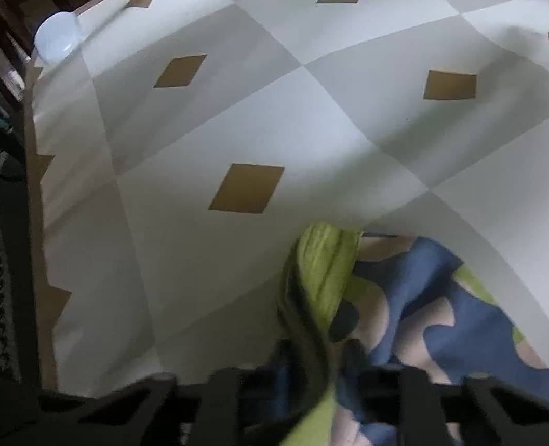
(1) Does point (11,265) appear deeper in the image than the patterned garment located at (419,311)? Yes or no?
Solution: Yes
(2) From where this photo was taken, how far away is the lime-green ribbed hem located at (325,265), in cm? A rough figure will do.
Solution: 19 cm
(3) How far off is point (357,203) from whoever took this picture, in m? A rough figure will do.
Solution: 0.23 m
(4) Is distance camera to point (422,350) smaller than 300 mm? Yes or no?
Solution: Yes
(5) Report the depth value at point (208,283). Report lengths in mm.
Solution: 234 mm
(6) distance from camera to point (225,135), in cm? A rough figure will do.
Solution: 31 cm
